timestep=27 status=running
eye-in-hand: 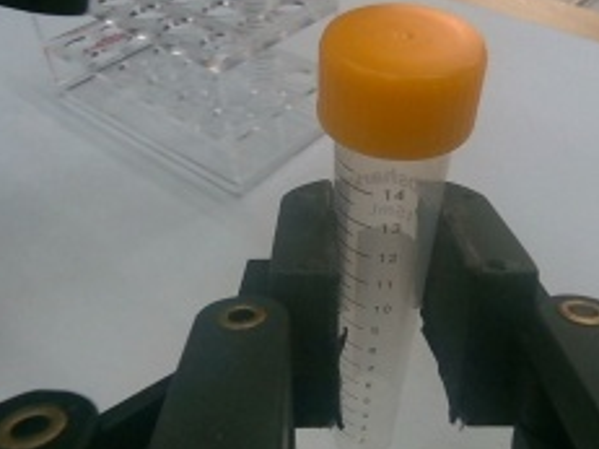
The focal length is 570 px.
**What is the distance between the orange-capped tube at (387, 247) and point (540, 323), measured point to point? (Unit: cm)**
2.1

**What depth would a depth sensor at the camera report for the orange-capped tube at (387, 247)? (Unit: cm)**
7.4

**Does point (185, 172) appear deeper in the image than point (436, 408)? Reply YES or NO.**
YES

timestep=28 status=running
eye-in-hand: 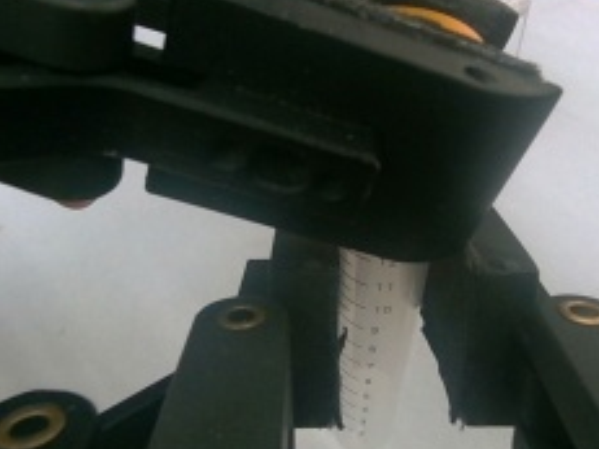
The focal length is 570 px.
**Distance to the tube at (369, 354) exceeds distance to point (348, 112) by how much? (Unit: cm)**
5.6

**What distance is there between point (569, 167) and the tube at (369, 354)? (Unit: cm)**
19.3

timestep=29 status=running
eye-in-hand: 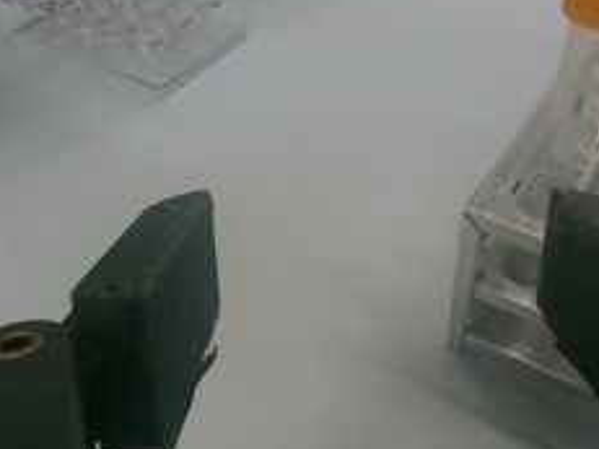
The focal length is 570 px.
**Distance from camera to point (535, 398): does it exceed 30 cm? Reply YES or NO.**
NO

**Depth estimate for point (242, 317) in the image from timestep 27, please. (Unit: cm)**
7.1

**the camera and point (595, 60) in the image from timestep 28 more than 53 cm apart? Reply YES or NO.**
NO

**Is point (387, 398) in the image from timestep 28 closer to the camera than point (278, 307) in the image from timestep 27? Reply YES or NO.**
NO

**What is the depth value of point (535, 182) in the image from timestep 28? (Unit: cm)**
24.9

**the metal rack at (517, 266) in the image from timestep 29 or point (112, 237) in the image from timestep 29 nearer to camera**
metal rack at (517, 266) in the image from timestep 29

